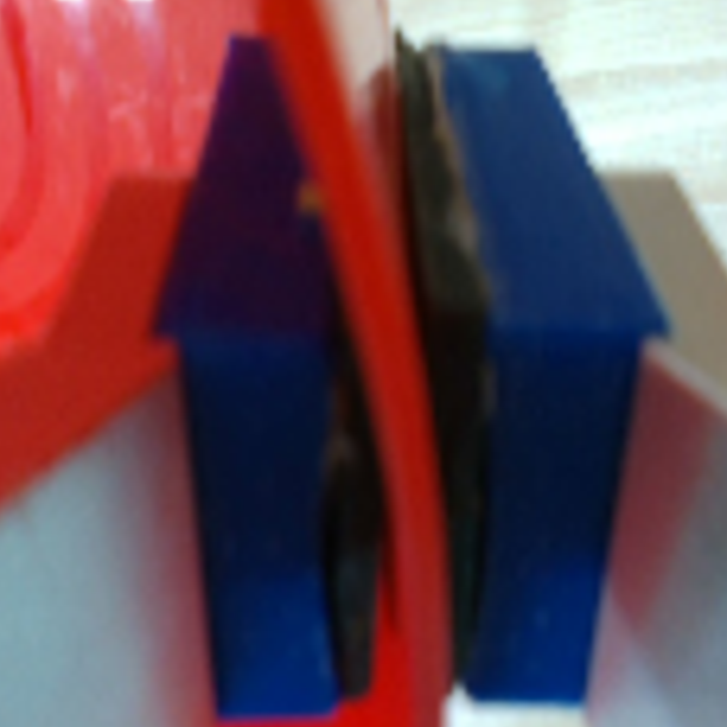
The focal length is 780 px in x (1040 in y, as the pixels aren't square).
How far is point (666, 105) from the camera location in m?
0.26

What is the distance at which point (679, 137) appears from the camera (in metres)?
0.27

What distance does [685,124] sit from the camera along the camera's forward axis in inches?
10.47

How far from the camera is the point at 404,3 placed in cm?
24.9

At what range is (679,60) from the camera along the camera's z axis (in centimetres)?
25.7

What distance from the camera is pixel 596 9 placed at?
25.0 centimetres

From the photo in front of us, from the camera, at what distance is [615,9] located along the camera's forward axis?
250mm

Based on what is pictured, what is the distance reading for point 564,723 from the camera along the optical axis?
1.247ft

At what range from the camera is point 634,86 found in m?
0.26
